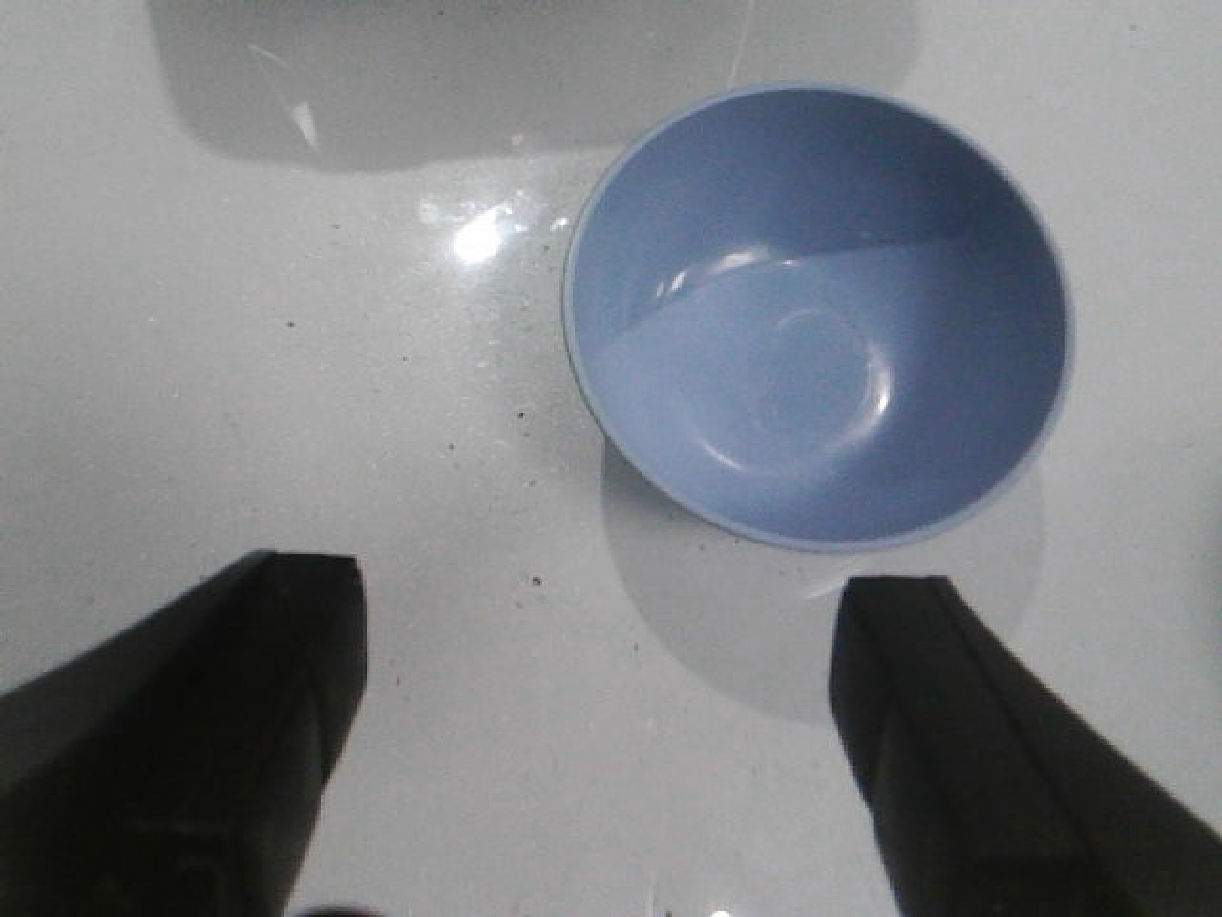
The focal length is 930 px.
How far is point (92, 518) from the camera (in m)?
0.282
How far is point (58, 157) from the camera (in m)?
0.321
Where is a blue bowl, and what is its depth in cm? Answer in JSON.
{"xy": [816, 310], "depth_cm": 30.0}
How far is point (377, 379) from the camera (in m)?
0.296
